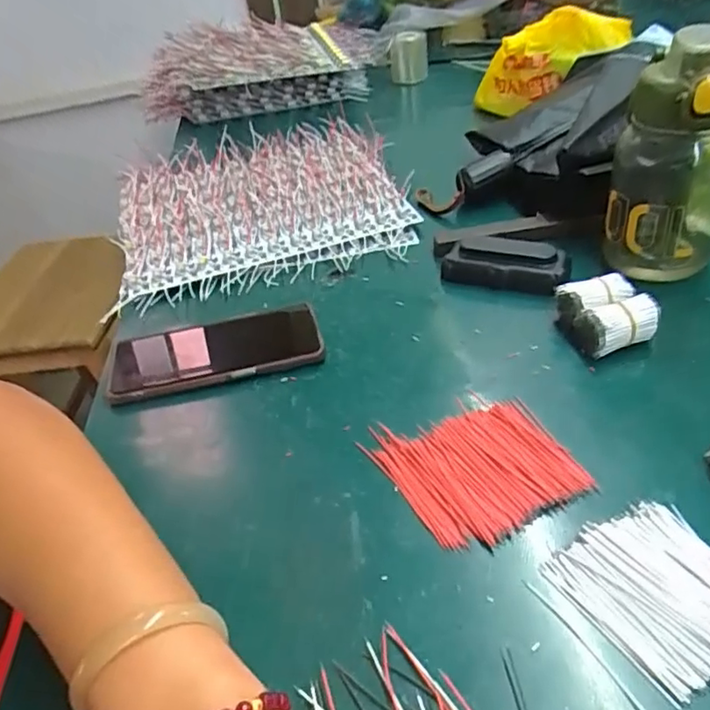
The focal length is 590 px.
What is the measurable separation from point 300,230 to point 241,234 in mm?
59

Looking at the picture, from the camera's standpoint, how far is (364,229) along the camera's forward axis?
1.916 ft

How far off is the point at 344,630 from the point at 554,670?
101 millimetres

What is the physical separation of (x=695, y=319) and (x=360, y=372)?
10.09 inches

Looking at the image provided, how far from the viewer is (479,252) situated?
50.1 centimetres

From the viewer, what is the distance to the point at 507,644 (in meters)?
0.268

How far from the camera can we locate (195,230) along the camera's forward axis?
61.0cm

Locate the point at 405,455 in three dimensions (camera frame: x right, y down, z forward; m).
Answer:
(0.032, 0.064, 0.365)

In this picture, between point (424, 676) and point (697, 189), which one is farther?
point (697, 189)

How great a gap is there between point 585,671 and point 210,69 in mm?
910

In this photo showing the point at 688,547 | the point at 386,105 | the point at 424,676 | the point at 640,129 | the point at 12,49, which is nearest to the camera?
the point at 424,676

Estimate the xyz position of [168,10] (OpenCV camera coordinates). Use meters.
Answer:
(-0.273, -0.505, 0.919)

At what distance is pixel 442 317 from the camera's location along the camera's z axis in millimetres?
484

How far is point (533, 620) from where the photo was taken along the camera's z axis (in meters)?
0.275

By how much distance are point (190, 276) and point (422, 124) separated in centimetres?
51.2

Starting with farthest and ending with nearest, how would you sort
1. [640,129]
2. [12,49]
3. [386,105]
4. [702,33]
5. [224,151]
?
[12,49] > [386,105] > [224,151] > [640,129] > [702,33]

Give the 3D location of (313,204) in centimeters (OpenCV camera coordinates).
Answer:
(-4.3, -15.6, 63.0)

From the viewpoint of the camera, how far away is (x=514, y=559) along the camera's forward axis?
11.95 inches

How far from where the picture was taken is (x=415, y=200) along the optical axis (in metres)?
0.633

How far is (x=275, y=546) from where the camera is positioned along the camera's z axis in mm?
332

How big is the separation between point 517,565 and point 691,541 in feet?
0.294

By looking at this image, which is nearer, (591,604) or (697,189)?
(591,604)

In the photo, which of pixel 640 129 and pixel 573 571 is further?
pixel 640 129
